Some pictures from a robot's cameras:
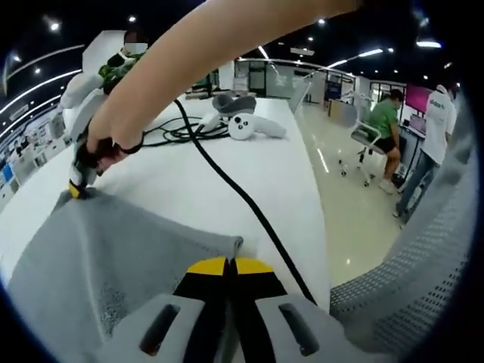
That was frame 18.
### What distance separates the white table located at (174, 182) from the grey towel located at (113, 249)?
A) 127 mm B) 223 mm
A

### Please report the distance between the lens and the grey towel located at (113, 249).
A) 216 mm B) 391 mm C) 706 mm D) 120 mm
D

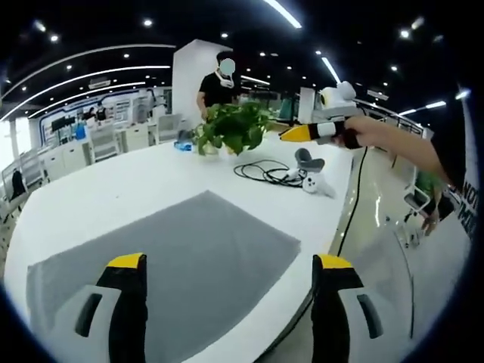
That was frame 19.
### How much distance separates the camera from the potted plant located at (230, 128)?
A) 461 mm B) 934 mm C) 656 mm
C

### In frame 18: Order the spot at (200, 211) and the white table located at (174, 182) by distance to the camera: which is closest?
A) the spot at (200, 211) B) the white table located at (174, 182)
A

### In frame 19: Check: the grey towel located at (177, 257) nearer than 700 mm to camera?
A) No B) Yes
B

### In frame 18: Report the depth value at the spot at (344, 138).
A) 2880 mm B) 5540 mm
A

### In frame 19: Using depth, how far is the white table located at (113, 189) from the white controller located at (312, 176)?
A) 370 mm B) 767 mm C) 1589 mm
B

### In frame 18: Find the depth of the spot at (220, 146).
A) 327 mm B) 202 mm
A

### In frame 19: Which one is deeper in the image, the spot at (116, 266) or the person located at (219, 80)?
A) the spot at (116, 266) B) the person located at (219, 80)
B

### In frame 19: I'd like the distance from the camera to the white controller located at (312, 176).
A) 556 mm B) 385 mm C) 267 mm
A

